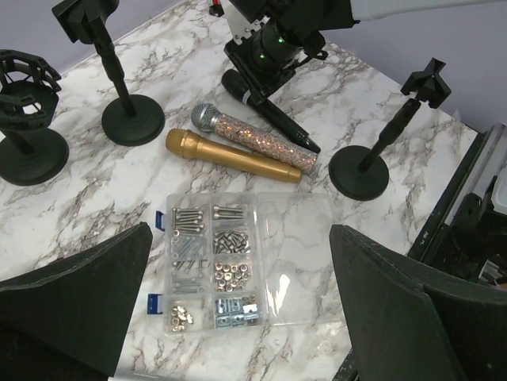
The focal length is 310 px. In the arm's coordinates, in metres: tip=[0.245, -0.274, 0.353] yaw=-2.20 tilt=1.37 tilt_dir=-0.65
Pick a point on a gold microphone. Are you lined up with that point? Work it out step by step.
Gold microphone: pixel (185, 143)
Going straight down, the gripper lands at: (229, 317)
Offset right in the image ~ -0.083 m
Offset up in the image ~ 0.261 m
Image right, in the arm's axes = (cos(yaw), sin(yaw)) = (cos(-2.20), sin(-2.20)) = (-0.589, -0.808)
Image up, in the arm's axes = (-sin(yaw), cos(yaw)) = (0.808, -0.589)
Move = offset right * image right + offset up * image up = -0.083 * (-0.589, -0.808) + 0.261 * (0.808, -0.589) = (0.260, -0.087) m
Target = tip + move = (0.245, -0.274) + (0.260, -0.087) = (0.505, -0.361) m
Length of the move = sqrt(0.260**2 + (-0.087)**2) = 0.274 m
Lined up (within 0.02 m)? 0.274 >= 0.02, so no
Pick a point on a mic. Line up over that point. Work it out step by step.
Mic: pixel (208, 119)
Going straight down, the gripper lands at: (229, 317)
Offset right in the image ~ -0.049 m
Offset up in the image ~ 0.315 m
Image right, in the arm's axes = (cos(yaw), sin(yaw)) = (cos(-2.20), sin(-2.20)) = (-0.589, -0.808)
Image up, in the arm's axes = (-sin(yaw), cos(yaw)) = (0.808, -0.589)
Move = offset right * image right + offset up * image up = -0.049 * (-0.589, -0.808) + 0.315 * (0.808, -0.589) = (0.283, -0.146) m
Target = tip + move = (0.245, -0.274) + (0.283, -0.146) = (0.528, -0.420) m
Length of the move = sqrt(0.283**2 + (-0.146)**2) = 0.318 m
Lined up already (within 0.02 m)? 0.318 >= 0.02, so no
